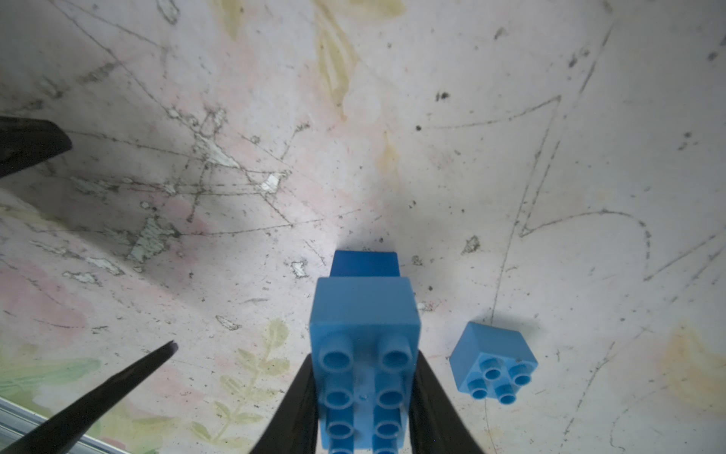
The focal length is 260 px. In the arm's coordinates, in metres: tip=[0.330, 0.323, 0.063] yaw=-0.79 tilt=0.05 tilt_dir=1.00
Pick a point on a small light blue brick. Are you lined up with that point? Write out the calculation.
Small light blue brick: pixel (492, 361)
Spot straight below the gripper: (361, 367)
Error right in the image ≈ 0.068 m
Error up in the image ≈ -0.029 m (as if seen from straight overhead; perspective puts the point's pixel above the landing spot)
Image right, in the arm's axes = (cos(yaw), sin(yaw)) = (cos(-0.79), sin(-0.79)) = (0.704, -0.710)
Image up, in the arm's axes = (-sin(yaw), cos(yaw)) = (0.710, 0.704)
Move = error right × image right + error up × image up = 0.068 × (0.704, -0.710) + (-0.029) × (0.710, 0.704) = (0.027, -0.069) m
New position = tip + move = (0.330, 0.323) + (0.027, -0.069) = (0.357, 0.254) m
Distance to move = √(0.027² + (-0.069)²) = 0.074 m
Lined up (within 0.02 m)? 0.074 ≥ 0.02, so no
